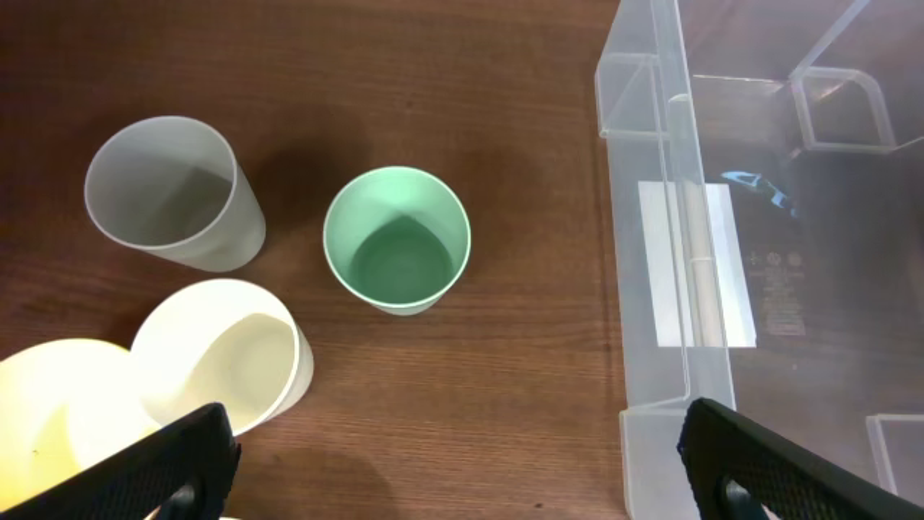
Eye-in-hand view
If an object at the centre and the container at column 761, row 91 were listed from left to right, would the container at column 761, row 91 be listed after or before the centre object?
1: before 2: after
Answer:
2
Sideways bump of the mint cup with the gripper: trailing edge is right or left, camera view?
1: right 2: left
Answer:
1
